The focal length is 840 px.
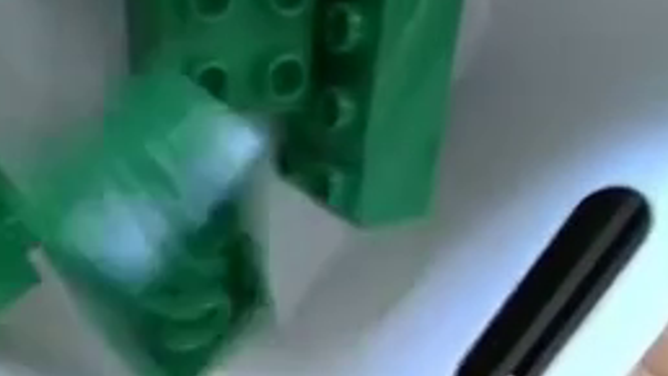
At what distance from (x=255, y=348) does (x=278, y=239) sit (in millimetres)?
29

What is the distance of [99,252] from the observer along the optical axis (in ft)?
0.461

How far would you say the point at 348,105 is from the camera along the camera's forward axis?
0.172 metres

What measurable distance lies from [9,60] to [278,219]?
0.074 metres

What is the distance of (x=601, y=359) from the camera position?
0.171 m

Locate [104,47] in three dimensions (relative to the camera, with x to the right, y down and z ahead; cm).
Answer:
(-5.0, -3.0, 18.1)

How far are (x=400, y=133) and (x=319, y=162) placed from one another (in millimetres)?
18

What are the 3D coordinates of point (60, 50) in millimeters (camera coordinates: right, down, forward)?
(-58, -29, 176)

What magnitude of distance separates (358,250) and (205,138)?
0.083 metres

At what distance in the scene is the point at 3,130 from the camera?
17.3 centimetres

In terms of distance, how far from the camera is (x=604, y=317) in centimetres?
17.5

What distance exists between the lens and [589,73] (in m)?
0.194

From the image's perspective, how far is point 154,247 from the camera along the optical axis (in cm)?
14.4

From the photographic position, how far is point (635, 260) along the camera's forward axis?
0.578ft

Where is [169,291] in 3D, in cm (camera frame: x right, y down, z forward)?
(-3.0, 1.9, 14.8)

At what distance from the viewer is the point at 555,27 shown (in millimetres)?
197

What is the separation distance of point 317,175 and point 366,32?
1.27 inches

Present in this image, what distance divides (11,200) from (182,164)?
31 mm
